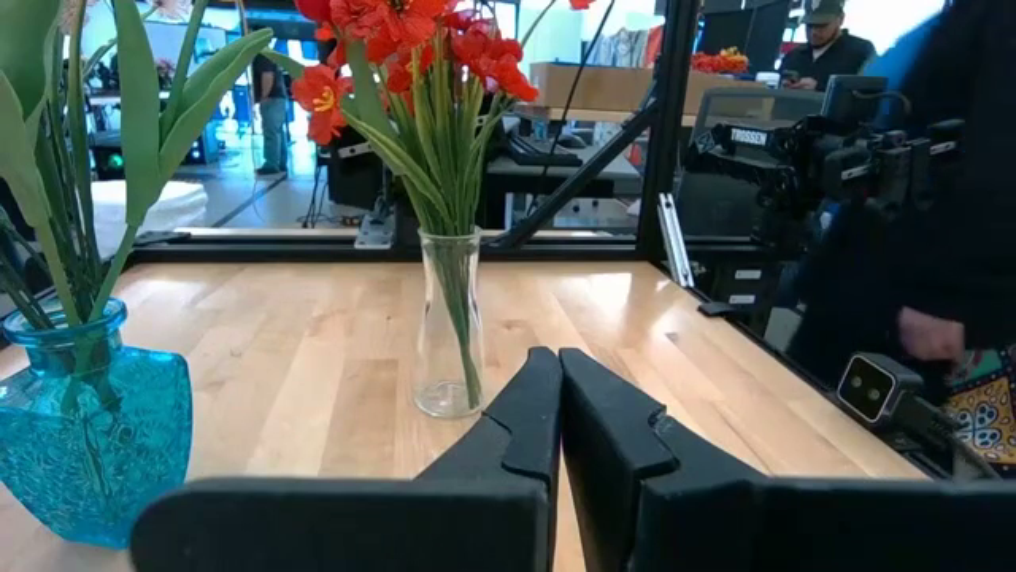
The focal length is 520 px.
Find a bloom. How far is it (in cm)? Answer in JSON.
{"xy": [319, 88], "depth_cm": 24.5}
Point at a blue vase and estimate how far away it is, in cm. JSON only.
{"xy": [97, 402], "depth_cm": 24.9}
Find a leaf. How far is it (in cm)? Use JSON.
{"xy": [138, 86], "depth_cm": 22.6}
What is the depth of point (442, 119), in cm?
30.9
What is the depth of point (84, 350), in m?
0.245
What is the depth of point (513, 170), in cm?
126.5
